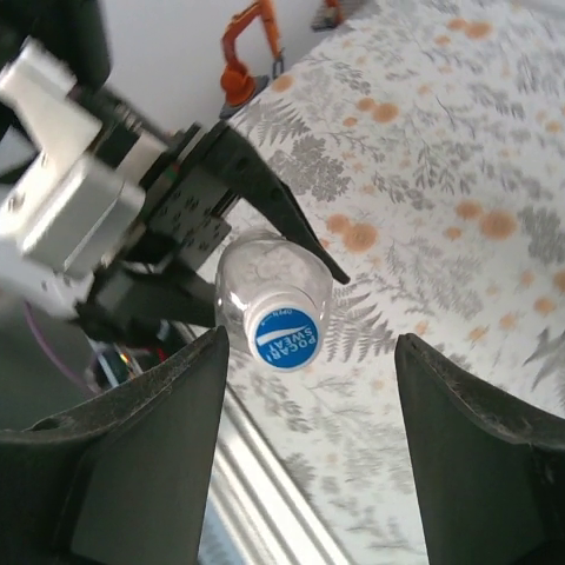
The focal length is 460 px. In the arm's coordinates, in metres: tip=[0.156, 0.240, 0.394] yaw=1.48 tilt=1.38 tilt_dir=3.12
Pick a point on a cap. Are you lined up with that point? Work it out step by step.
Cap: at (288, 333)
Where the gripper would land if it went straight down: (426, 472)
Offset right in the picture ≈ -0.015 m
Offset up in the picture ≈ 0.012 m
Picture right, in the arm's axes = (cos(yaw), sin(yaw)) = (cos(1.48), sin(1.48)) = (0.091, 0.996)
Picture up, in the arm's axes = (-sin(yaw), cos(yaw)) = (-0.996, 0.091)
Move = offset right × picture right + offset up × picture up = -0.015 × (0.091, 0.996) + 0.012 × (-0.996, 0.091) = (-0.013, -0.014) m
New position = tip + move = (0.156, 0.240) + (-0.013, -0.014) = (0.143, 0.226) m
Distance to move = √((-0.013)² + (-0.014)²) = 0.019 m
Lined up (within 0.02 m)? 0.019 < 0.02, so yes
